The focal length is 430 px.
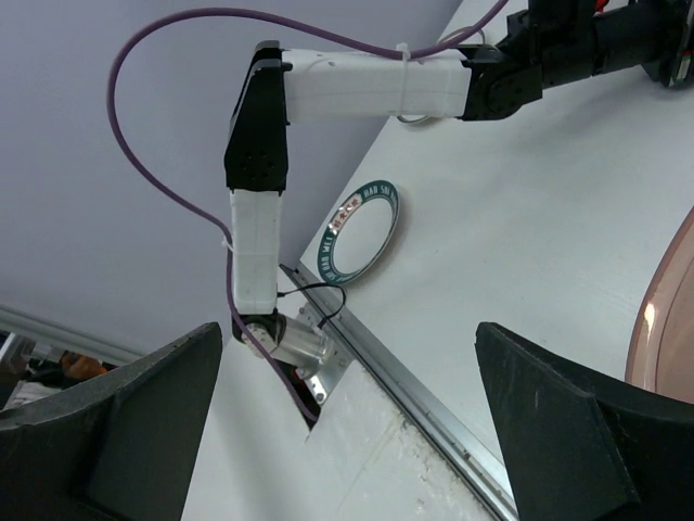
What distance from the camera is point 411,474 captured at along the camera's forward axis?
443 mm

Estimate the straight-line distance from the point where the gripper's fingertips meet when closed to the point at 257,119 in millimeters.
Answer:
293

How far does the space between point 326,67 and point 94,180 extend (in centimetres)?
55.0

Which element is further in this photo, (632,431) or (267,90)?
(267,90)

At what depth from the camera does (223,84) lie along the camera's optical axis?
764 millimetres

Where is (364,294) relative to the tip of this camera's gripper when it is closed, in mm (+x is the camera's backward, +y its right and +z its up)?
(-507, 21, -25)

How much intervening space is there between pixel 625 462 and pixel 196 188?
828 mm

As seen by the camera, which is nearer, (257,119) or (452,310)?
(257,119)

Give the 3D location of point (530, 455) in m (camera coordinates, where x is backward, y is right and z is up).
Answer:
(-0.104, 0.044, -0.047)

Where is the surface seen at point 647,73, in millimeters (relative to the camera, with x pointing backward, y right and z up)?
(-429, 300, 193)

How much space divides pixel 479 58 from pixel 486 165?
0.20 meters

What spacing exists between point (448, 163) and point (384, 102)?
0.26 meters

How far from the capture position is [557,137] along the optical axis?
0.50 m

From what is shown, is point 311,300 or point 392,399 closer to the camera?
point 392,399

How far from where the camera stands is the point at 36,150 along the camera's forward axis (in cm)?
68.0

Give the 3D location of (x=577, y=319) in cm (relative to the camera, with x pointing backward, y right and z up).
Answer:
(-38.8, 20.6, -5.2)

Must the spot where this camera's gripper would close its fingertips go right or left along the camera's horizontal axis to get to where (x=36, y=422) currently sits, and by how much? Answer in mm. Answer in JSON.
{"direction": "left", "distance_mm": 47}

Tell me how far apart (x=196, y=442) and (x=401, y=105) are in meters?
0.36

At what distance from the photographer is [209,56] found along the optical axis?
2.428 ft

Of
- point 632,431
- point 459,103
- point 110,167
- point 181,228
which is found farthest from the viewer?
point 181,228

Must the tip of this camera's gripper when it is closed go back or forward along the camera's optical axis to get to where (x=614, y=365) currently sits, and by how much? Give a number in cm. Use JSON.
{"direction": "forward", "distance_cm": 19.9}

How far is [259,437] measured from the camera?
2.282ft

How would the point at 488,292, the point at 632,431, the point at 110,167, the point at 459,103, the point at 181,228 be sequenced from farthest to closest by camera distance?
the point at 181,228 > the point at 110,167 > the point at 488,292 > the point at 459,103 > the point at 632,431

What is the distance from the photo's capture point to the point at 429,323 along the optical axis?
525 mm

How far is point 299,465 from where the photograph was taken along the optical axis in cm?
58.8

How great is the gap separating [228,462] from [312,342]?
0.956ft

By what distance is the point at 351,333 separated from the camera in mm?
635
